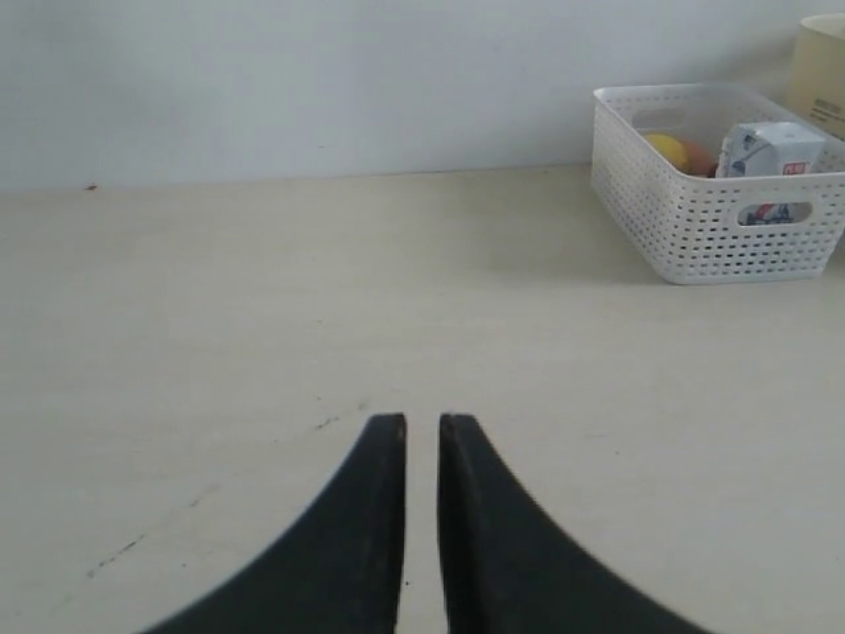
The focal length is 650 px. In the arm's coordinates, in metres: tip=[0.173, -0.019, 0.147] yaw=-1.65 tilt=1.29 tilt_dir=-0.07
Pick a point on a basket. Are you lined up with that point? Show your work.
Basket: at (713, 225)
Where the gripper would land if lowered vertically: below the picture
Offset right in the picture ~ 0.202 m
Offset up in the picture ~ 0.324 m
Picture right, in the arm's axes = (cos(yaw), sin(yaw)) = (cos(-1.65), sin(-1.65)) = (-0.079, -0.997)
Picture up, in the arm's axes = (-sin(yaw), cos(yaw)) = (0.997, -0.079)
Move = offset right * picture right + offset up * picture up = 0.202 * (-0.079, -0.997) + 0.324 * (0.997, -0.079) = (0.307, -0.227) m
Goal = tip + move = (0.173, -0.019) + (0.307, -0.227) = (0.480, -0.246) m
Distance to move = sqrt(0.307**2 + (-0.227)**2) = 0.382 m
Lined up (within 0.02 m)? 0.382 >= 0.02, so no
